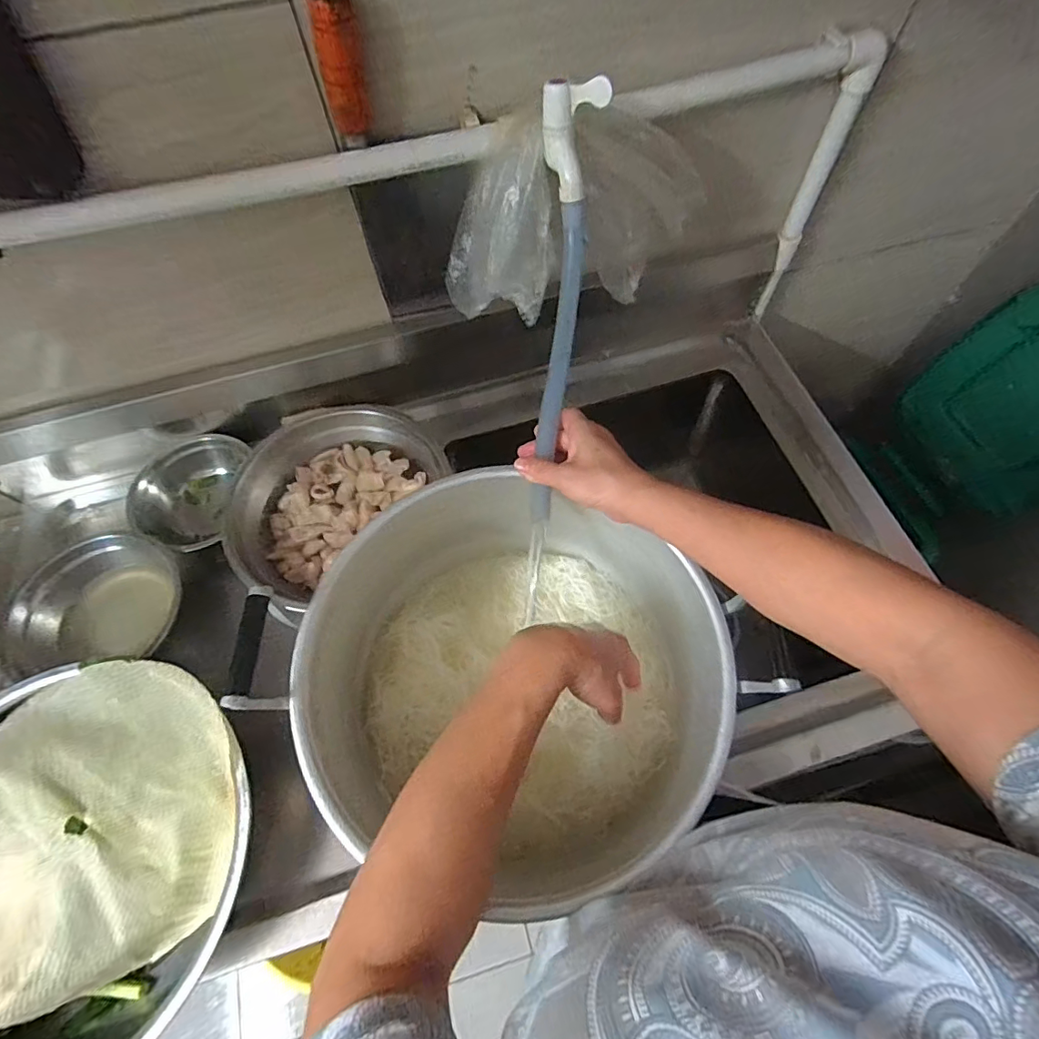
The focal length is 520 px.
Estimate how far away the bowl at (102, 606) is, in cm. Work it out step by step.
Edges: (0, 617), (182, 587)
Physical size ≈ 21.7 cm
Apparent size = √((182 - 0)² + (617 - 587)²) = 184 px
Depth = focal length · physical size / apparent size = 520 · 21.7 / 184 = 61.3 cm
